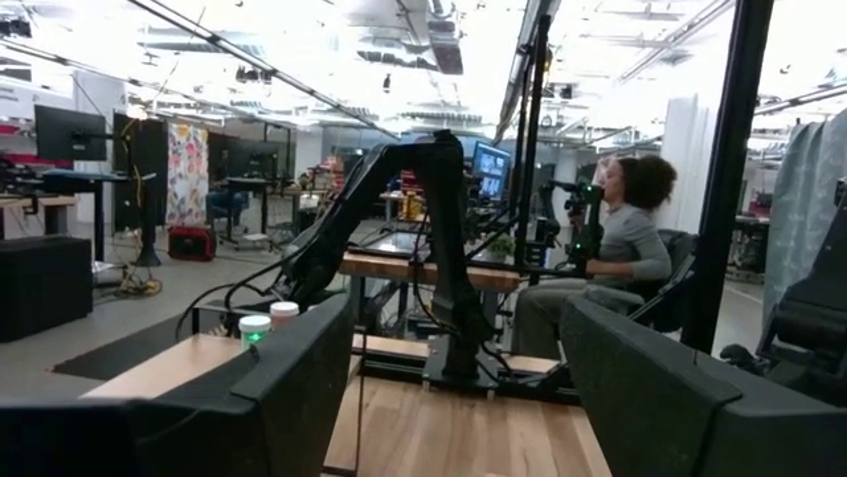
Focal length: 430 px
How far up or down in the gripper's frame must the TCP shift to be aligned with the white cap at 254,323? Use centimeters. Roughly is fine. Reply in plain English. In the tool frame, the vertical correction needed to align with the white cap at 254,323 is 14 cm down.
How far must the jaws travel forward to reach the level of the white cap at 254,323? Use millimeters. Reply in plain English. The along-axis distance from the fingertips to the white cap at 254,323 works out to 235 mm.
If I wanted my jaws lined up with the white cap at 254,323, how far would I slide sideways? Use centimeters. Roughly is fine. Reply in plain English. The off-center distance of the white cap at 254,323 from the gripper centerline is 16 cm left.
